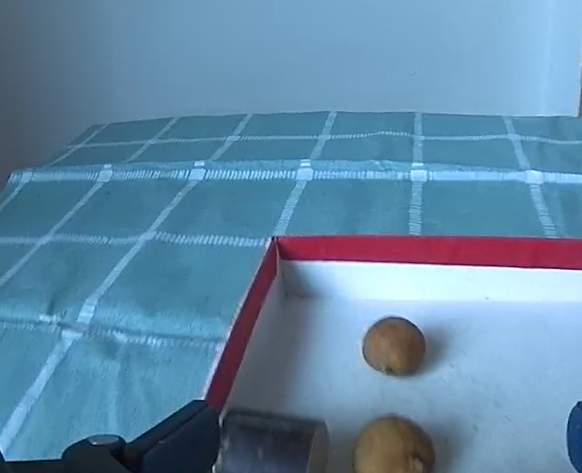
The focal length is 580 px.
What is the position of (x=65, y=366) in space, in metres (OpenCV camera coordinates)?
(-0.117, 0.064, 0.277)

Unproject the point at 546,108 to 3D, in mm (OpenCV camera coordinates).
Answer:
(386, -203, 818)

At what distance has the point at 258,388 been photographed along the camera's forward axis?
9.62 inches

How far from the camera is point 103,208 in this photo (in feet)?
1.462

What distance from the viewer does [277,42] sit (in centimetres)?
77.2

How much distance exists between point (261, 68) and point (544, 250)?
1.939 feet

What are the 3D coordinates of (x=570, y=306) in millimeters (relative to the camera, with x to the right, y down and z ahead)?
(143, 35, 273)

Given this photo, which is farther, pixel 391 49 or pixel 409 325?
pixel 391 49

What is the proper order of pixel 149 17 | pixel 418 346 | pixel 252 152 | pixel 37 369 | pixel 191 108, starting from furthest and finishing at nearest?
pixel 191 108
pixel 149 17
pixel 252 152
pixel 37 369
pixel 418 346

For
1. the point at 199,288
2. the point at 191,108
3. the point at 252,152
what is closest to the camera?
the point at 199,288

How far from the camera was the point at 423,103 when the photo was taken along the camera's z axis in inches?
32.26

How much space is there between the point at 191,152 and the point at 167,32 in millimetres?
306

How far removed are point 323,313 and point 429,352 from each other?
6.0cm

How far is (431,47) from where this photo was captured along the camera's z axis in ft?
2.565

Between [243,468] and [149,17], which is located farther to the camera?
[149,17]

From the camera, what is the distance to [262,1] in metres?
0.744

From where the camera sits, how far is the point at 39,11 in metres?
0.724

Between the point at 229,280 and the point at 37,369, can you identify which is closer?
the point at 37,369

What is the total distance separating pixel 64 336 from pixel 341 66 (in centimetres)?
60.2

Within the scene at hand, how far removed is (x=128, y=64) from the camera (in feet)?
2.533

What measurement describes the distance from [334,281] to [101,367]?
0.128m

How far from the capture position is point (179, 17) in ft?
2.450

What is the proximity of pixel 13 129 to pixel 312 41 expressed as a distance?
1.505 feet
